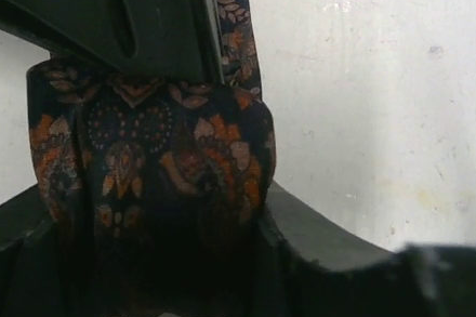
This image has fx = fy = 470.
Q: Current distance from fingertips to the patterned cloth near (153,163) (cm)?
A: 5.5
